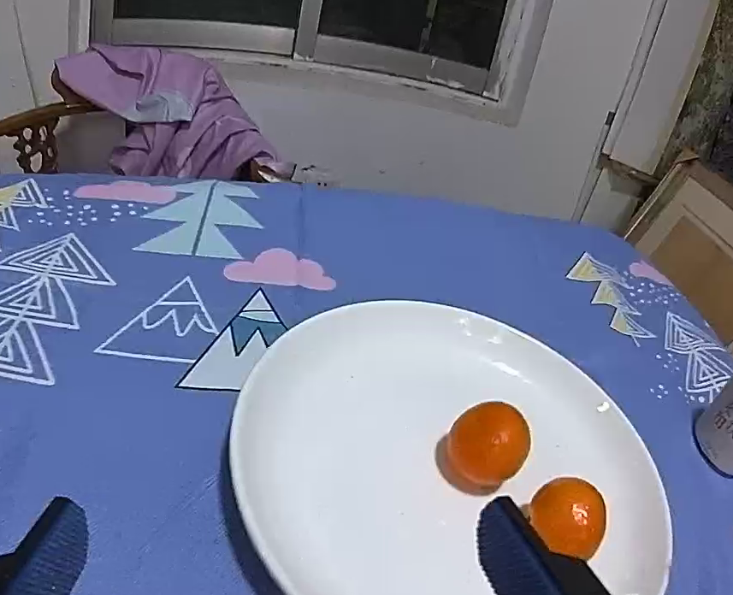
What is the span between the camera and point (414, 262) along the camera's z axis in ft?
1.533

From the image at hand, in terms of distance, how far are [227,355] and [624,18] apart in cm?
145.6

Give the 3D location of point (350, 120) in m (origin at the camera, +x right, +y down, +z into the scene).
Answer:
(-0.030, -0.456, 1.303)

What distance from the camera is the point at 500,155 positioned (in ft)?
4.636

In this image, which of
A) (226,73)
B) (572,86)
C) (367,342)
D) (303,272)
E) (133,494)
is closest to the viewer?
(133,494)

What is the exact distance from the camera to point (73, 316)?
1.043 ft

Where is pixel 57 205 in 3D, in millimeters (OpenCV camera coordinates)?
(-280, -94, 423)

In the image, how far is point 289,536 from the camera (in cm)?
21.1

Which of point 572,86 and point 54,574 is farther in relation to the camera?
point 572,86

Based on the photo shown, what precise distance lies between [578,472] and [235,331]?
9.65 inches

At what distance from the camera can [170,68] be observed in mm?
903

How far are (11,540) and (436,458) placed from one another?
0.231 m

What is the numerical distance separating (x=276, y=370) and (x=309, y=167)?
45.25 inches

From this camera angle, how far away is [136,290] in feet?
1.161

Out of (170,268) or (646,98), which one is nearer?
(170,268)

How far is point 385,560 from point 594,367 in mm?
274

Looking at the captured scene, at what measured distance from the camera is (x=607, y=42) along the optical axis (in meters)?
1.235

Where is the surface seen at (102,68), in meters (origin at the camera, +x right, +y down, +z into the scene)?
(-0.492, -0.468, 0.872)

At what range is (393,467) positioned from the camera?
276 millimetres

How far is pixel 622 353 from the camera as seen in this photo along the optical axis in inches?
17.66

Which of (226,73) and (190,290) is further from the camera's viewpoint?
(226,73)

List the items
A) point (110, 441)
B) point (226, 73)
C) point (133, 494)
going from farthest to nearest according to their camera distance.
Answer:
point (226, 73) → point (110, 441) → point (133, 494)

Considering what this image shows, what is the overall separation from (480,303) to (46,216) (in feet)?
1.280
